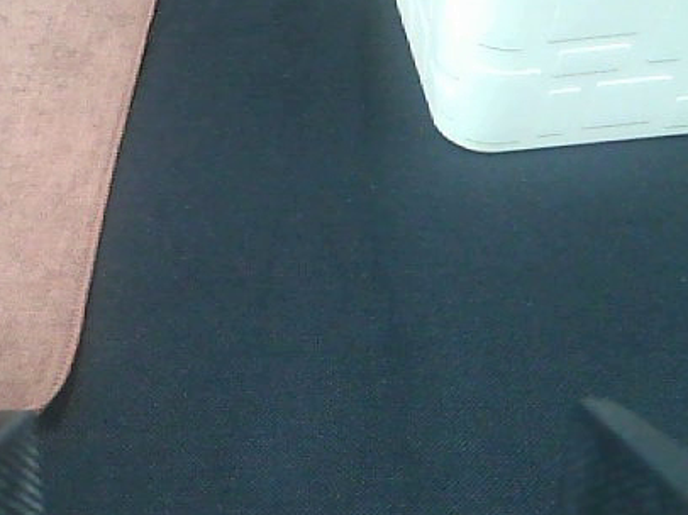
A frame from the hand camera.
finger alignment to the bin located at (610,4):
Right 155 mm / up 36 mm.
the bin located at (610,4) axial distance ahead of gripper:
314 mm.
